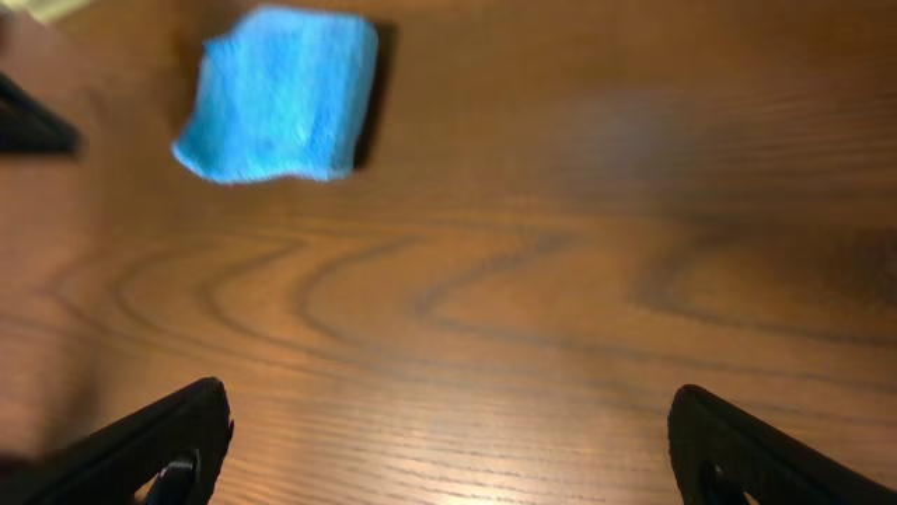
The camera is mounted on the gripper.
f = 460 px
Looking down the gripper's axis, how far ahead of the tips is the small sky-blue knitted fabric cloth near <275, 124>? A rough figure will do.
about 0.27 meters
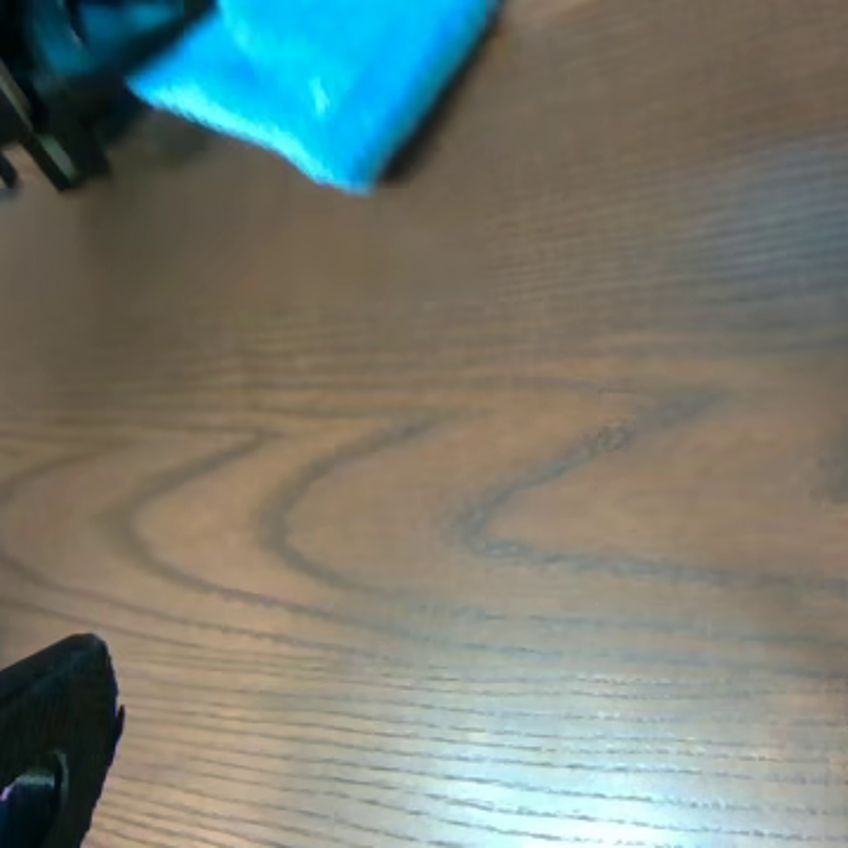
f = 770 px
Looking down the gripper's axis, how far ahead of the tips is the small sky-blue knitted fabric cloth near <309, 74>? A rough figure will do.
about 0.28 meters
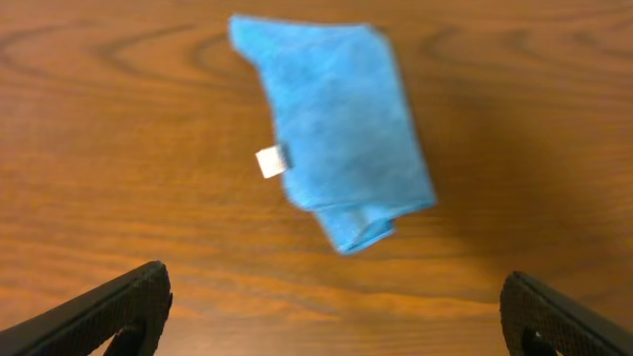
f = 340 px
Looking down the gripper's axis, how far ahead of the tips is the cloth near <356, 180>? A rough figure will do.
about 0.20 meters
